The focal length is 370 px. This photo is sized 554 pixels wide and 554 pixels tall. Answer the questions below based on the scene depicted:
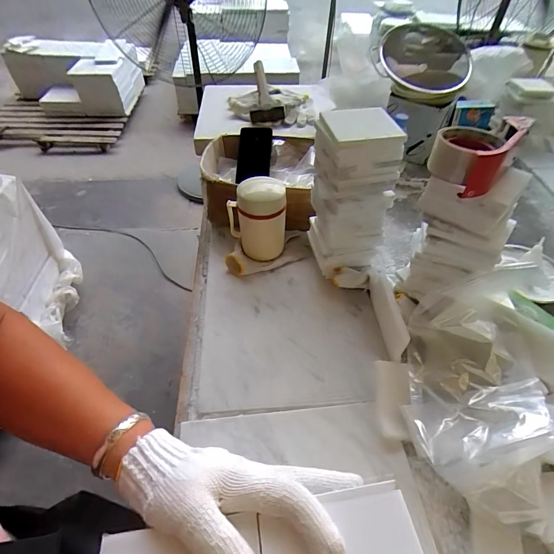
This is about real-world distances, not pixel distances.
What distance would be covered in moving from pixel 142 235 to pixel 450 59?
1567 millimetres

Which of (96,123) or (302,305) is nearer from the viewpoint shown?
(302,305)

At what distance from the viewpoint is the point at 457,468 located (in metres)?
0.44

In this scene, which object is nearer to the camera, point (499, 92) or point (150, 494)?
point (150, 494)

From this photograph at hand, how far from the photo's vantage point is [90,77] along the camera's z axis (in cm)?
209.0

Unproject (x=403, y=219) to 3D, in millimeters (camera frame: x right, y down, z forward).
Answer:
(302, -138, 875)

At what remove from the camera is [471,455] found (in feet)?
1.47

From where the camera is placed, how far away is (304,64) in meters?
2.21

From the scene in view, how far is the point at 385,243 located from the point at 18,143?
95.49 inches

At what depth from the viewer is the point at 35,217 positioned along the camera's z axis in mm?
1580

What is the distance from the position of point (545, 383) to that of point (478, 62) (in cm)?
88.8

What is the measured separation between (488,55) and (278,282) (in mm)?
892

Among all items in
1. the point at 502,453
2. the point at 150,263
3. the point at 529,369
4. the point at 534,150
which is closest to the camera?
the point at 502,453

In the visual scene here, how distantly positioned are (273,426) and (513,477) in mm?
306

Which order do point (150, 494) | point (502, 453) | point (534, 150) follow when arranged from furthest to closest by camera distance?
point (534, 150) → point (502, 453) → point (150, 494)

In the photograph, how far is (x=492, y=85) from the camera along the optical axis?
1.08 m

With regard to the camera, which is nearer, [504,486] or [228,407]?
[504,486]

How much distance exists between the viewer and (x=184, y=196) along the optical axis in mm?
2149

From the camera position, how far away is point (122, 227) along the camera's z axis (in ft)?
6.45

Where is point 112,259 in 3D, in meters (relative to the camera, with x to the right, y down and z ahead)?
(-0.829, -0.088, 1.841)

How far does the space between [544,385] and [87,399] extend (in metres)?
0.57

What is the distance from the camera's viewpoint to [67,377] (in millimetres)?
318

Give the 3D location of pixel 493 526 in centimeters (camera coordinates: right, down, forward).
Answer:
(25.8, 29.7, 43.4)
